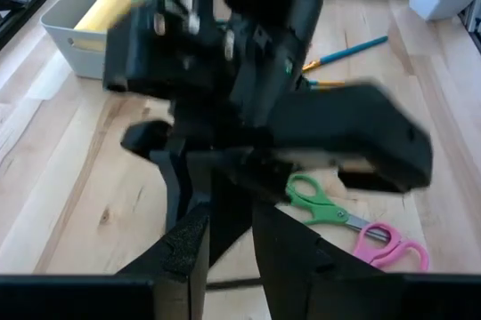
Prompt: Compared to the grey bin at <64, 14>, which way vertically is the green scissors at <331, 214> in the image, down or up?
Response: down

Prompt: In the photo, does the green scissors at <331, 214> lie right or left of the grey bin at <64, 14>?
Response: right

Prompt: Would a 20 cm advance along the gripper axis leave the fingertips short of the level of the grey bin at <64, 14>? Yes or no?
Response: yes

